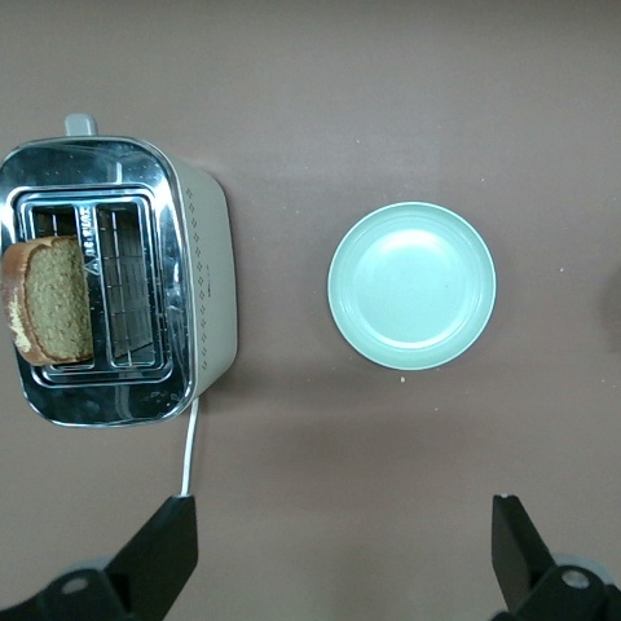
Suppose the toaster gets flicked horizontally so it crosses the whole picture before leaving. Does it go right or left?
Right.

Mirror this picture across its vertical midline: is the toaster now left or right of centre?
Right.

